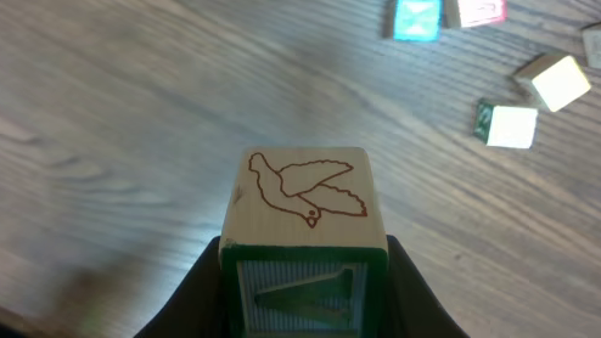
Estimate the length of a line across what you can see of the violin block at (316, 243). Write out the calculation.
Physical size ≈ 3.1 cm
Endpoints: (220, 243), (386, 243)
Size in pixels = 386 − 220 = 166 px
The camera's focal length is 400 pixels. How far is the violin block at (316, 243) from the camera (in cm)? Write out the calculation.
Distance from the camera = focal length × physical size / size in pixels = 400 × 3.1 / 166 = 7.5 cm
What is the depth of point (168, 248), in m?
0.362
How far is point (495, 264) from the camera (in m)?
0.345
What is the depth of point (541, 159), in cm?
32.3
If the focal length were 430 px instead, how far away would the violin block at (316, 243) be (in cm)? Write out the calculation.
Distance from the camera = focal length × physical size / size in pixels = 430 × 3.1 / 166 = 8.0 cm
